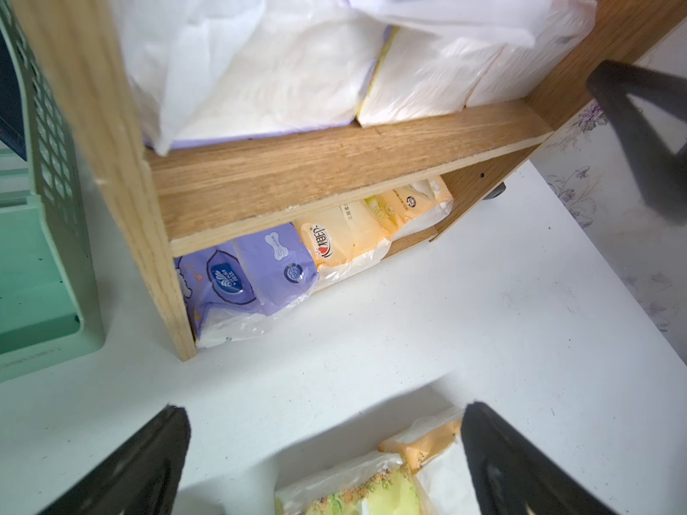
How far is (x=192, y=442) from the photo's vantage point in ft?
0.69

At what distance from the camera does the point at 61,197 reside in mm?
201

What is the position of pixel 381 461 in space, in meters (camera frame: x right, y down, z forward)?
(0.027, 0.138, 0.211)

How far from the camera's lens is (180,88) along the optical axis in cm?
6.9

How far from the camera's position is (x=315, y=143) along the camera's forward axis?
0.466 ft

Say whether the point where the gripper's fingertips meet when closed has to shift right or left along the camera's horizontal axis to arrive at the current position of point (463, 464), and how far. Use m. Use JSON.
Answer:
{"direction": "right", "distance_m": 0.092}

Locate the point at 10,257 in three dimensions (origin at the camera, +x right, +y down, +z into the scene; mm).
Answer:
(-221, 0, 178)

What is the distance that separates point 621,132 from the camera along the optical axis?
17.0cm

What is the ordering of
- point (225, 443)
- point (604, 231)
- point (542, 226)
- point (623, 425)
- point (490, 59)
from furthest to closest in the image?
point (604, 231) > point (542, 226) > point (623, 425) > point (225, 443) > point (490, 59)

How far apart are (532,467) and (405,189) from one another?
260 millimetres

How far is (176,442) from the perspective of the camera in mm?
86

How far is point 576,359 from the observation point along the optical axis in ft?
1.30

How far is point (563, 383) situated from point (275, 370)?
353mm

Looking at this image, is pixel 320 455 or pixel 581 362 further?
pixel 581 362

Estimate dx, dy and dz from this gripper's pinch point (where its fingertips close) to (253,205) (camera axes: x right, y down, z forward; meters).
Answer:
(-0.031, -0.069, 0.018)

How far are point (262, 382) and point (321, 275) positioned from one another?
100 mm

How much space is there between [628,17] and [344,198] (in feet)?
0.77

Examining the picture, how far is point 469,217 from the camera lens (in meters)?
0.45

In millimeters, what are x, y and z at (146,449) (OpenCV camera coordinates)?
(-50, 46, 71)

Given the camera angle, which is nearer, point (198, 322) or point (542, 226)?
point (198, 322)

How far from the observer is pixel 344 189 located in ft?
0.44

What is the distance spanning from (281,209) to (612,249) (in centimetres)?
72.8

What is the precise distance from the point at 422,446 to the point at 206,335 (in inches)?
6.92

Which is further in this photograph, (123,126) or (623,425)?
(623,425)

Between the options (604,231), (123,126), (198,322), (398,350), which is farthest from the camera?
(604,231)

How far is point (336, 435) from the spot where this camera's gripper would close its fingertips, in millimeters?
179

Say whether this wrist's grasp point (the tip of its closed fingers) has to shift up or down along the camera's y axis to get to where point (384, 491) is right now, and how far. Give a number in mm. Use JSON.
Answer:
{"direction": "down", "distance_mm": 96}
